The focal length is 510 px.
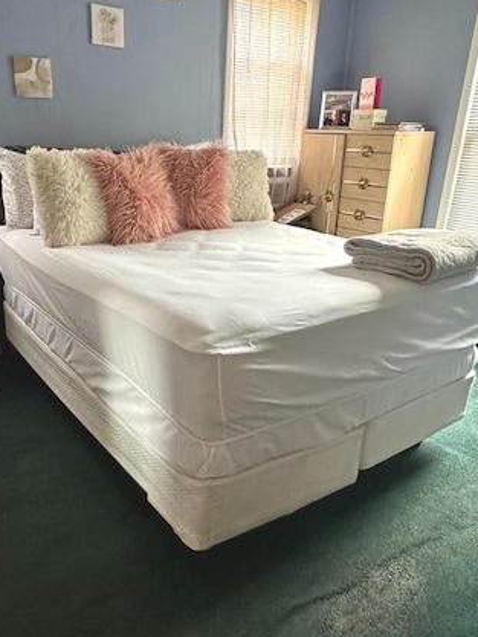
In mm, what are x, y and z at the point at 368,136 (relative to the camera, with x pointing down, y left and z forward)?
(-1214, -844, 3536)

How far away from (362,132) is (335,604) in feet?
9.86

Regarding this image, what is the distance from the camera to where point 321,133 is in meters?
3.83

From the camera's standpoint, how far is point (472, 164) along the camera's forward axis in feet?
11.6

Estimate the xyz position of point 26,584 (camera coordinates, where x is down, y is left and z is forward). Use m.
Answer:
(0.78, 0.63, 1.46)

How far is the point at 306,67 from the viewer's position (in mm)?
3820

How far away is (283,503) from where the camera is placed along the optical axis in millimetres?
1619

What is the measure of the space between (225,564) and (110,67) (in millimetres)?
2684

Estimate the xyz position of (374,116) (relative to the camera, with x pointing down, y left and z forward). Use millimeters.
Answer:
(-1389, -912, 3650)

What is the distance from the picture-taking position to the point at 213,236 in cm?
258

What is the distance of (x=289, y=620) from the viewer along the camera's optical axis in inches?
56.6

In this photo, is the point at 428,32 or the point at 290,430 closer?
the point at 290,430

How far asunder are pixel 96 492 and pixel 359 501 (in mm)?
963

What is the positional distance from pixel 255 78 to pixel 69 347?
2.51 meters

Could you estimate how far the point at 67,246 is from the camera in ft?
7.42

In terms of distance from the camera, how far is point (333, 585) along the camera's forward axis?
1562mm

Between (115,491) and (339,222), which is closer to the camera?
(115,491)

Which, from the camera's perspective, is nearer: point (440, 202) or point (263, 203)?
point (263, 203)

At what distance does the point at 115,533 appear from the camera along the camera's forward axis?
167 cm

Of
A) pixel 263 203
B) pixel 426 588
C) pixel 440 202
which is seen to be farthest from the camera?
pixel 440 202

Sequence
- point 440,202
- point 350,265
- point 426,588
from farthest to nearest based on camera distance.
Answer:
point 440,202 → point 350,265 → point 426,588

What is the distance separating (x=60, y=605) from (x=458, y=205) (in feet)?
11.1

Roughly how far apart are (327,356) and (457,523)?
0.83 meters
